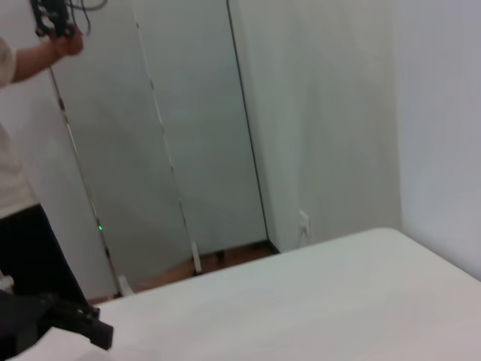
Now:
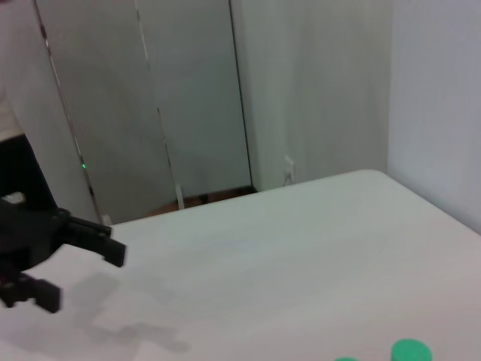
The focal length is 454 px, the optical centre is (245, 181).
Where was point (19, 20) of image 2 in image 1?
[36, 92]
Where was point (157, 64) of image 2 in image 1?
[170, 125]
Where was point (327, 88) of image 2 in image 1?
[335, 143]
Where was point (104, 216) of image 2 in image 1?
[121, 278]
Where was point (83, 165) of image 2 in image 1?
[100, 227]
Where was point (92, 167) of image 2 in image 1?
[108, 228]
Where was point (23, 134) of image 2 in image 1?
[38, 204]
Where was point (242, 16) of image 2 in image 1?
[249, 76]
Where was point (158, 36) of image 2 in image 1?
[170, 99]
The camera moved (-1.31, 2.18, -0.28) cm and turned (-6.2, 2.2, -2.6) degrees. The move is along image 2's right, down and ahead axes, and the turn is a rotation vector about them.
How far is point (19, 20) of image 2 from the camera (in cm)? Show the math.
In image 1: (36, 92)
Lens distortion: small
Without the rotation = (36, 92) rotated by (6.2, -2.2, 2.6) degrees = (14, 27)
Disparity in y = 27 - 20 = 7 px, too small to triangulate
Depth by eye ≈ 148.8 cm
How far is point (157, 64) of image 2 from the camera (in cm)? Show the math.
In image 1: (170, 125)
Lens distortion: small
Without the rotation = (170, 125) rotated by (6.2, -2.2, 2.6) degrees = (154, 70)
Disparity in y = 70 - 64 = 6 px, too small to triangulate
Depth by eye ≈ 168.5 cm
